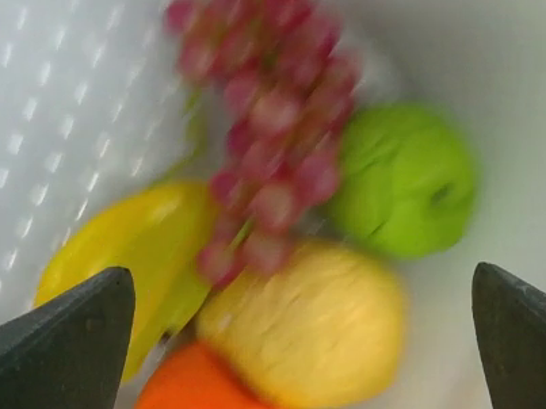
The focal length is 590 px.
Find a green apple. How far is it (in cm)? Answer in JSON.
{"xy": [403, 179], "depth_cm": 22.4}
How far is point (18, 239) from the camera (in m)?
0.28
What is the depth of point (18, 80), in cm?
26.6
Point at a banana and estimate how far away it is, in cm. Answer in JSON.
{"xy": [125, 244], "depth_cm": 23.3}
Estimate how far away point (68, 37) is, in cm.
26.6
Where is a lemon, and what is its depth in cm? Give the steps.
Location: (308, 325)
Endpoints: (254, 390), (376, 260)
Size in pixels = √((376 − 254)² + (390 − 260)²) = 178 px
True size ≈ 7.2 cm
Distance = focal length × true size / size in pixels = 590 × 7.2 / 178 = 23.9 cm
